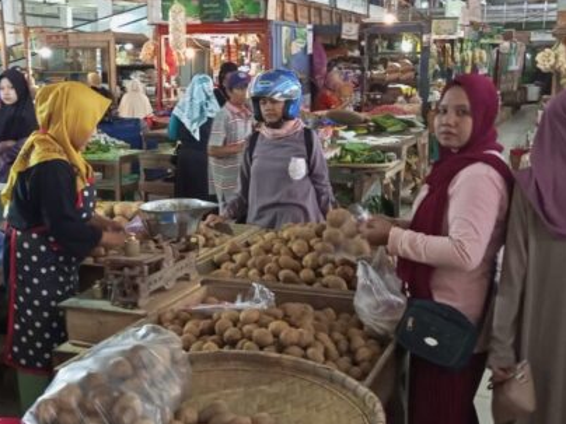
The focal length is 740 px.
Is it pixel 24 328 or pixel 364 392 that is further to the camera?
pixel 24 328

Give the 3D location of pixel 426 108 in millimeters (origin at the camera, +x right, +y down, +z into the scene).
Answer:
(1803, -1302, 9614)

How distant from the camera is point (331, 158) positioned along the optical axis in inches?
274

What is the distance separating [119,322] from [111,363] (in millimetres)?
961

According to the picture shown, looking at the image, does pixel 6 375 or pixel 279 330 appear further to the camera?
pixel 6 375

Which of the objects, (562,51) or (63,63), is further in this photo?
(63,63)

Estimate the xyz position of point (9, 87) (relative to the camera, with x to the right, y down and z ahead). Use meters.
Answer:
(-2.13, -0.97, 5.71)

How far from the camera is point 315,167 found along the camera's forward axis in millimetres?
4136

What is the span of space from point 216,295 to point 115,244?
48 centimetres

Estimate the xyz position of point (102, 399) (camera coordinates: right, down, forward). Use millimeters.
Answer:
(-388, 405, 1569)

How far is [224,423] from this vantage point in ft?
5.66

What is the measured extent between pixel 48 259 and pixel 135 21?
1143 cm

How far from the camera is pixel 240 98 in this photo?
5.46 m

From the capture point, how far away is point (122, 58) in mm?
13177

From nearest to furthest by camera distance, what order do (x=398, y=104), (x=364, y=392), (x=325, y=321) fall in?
1. (x=364, y=392)
2. (x=325, y=321)
3. (x=398, y=104)

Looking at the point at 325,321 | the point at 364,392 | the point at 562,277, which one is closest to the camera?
the point at 364,392

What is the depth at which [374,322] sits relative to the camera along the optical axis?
2647 mm

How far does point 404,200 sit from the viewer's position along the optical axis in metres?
9.68

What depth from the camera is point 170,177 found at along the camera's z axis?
24.7 feet

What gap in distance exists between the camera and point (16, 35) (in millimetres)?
11071

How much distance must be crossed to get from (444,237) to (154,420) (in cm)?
118

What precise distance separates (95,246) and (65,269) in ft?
0.62

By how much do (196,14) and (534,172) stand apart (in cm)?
862
